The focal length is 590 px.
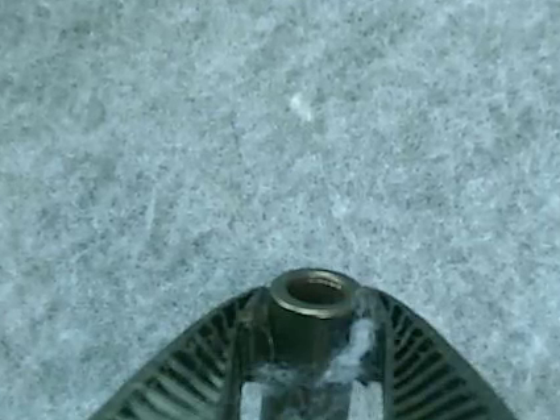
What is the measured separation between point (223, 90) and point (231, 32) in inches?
0.68

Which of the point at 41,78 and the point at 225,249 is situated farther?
the point at 41,78

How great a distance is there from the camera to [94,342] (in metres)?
0.181

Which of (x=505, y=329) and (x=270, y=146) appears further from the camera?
(x=270, y=146)

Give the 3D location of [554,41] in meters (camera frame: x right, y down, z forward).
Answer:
(0.068, -0.042, 0.142)

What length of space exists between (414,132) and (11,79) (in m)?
0.131

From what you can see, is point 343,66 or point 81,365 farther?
point 81,365

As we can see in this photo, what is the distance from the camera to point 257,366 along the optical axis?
0.117 meters

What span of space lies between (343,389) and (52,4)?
15.3cm

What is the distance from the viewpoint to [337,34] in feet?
0.531

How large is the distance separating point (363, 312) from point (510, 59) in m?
0.078

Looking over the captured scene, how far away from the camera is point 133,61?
0.184 meters

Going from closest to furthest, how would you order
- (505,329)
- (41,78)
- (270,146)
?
(505,329) → (270,146) → (41,78)

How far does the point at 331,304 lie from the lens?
0.368 ft

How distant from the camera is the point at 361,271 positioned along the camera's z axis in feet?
0.508

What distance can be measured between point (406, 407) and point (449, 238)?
0.213 feet

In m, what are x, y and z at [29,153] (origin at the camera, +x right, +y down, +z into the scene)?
(-0.077, -0.018, 0.195)

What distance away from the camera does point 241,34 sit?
6.78 inches

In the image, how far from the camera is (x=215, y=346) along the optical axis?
10.6 centimetres

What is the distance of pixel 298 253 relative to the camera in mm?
161

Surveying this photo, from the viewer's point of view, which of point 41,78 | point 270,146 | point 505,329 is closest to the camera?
point 505,329

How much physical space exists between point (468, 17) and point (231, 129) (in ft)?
0.235

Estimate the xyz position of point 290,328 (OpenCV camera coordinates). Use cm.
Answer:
(0.2, 2.2, 11.1)
